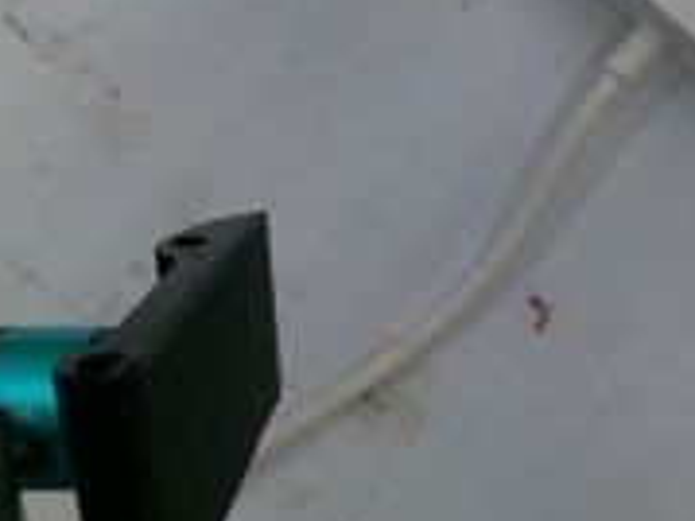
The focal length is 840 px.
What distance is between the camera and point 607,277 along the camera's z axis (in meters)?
0.24

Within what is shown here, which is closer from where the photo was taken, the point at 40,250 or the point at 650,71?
the point at 650,71

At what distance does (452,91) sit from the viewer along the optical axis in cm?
24.1

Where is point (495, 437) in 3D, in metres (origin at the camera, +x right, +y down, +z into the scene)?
(0.045, 0.053, 0.248)

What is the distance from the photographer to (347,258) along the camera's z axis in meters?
0.25

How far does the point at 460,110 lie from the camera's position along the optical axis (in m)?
0.24

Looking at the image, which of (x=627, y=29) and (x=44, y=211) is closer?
(x=627, y=29)

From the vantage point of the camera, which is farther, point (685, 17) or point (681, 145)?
point (681, 145)

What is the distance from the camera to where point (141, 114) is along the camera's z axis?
25.4 centimetres

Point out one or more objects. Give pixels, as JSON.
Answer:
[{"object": "cord", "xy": [510, 250]}]

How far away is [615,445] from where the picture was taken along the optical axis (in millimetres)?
243

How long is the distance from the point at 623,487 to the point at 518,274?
0.07m

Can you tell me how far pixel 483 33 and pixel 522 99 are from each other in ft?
0.07

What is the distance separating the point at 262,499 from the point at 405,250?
0.09 metres

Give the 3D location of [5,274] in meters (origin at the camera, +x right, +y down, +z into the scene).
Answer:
(-0.098, 0.004, 0.264)

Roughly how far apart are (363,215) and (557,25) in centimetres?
7.8

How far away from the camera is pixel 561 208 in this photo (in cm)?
23.9

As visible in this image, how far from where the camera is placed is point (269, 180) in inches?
9.86
